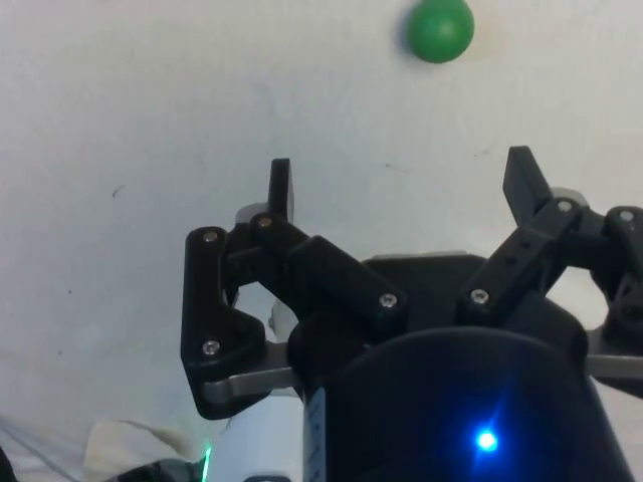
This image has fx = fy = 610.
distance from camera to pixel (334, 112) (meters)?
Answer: 0.467 meters
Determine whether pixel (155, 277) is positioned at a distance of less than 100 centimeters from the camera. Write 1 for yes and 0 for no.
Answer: 1
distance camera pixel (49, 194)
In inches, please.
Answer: 20.5 inches
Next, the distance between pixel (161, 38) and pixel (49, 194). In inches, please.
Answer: 6.9 inches
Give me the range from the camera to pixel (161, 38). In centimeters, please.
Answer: 43.9 centimeters
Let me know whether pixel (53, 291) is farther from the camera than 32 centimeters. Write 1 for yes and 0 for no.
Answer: 1
